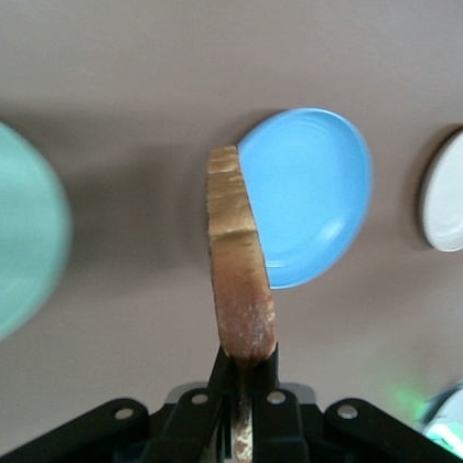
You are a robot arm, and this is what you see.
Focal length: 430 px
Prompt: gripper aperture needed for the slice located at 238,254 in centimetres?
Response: 1.8 cm

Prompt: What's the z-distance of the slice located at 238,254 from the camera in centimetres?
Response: 14.6 cm

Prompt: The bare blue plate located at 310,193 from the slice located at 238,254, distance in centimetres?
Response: 34.7 cm

